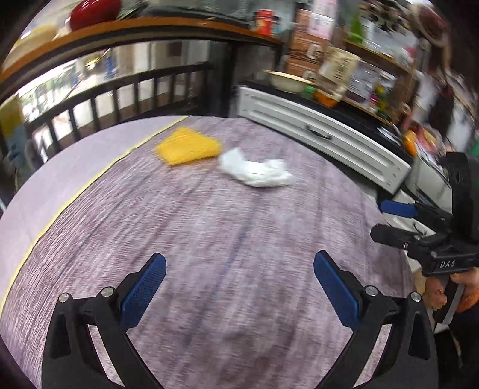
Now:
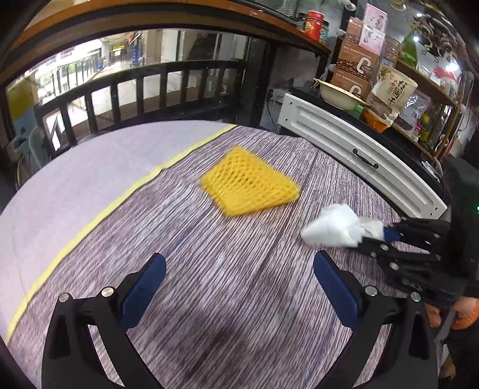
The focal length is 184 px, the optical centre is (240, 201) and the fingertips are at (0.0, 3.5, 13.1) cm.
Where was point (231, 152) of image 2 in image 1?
[177, 131]
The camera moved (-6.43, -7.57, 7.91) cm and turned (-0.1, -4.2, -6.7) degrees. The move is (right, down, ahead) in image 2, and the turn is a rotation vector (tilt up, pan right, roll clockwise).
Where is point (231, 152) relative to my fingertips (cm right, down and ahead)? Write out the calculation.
Same point in image 1: (177, 131)
Lens distortion: too large to triangulate
Estimated depth ~ 22.4 cm
Right of the camera = (x - centre x) * depth / focal length = (231 - 240) * 22.4 / 184 = -1.1 cm
Down from the camera = (y - centre y) * depth / focal length = (152 - 201) * 22.4 / 184 = -6.0 cm
From the fingertips = (right, down, depth) - fingertips = (-1.1, -6.0, 22.4) - (0.0, 3.5, 13.1) = (-1.1, -9.5, 9.3) cm
If I closed now, would that point be between the fingertips? no
